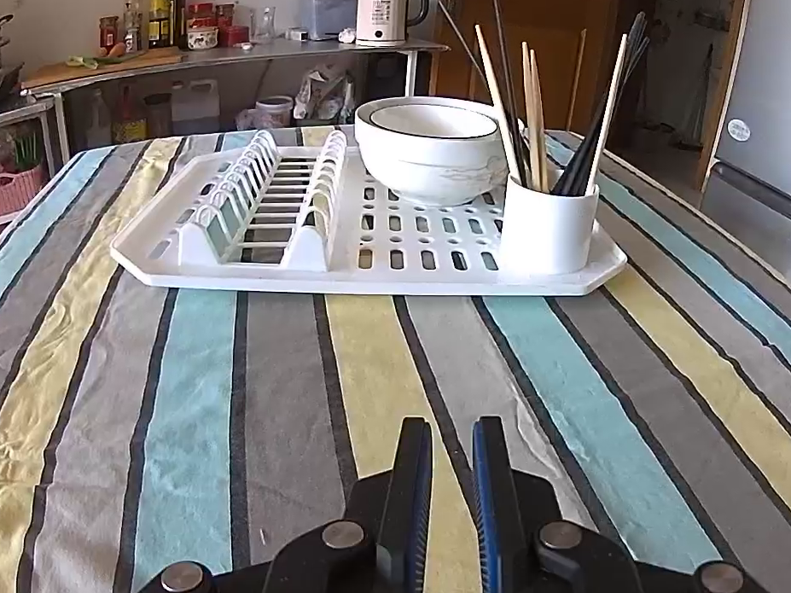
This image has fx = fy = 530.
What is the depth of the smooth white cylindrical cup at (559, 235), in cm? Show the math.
True size ≈ 6.5 cm
Edge pixels: (503, 226), (590, 240)
Apparent size = √((590 - 503)² + (240 - 226)²) = 88 px
Depth = focal length · true size / apparent size = 530 · 6.5 / 88 = 39.1 cm
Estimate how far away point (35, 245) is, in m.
0.357
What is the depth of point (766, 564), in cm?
19.3
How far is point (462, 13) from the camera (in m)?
1.500
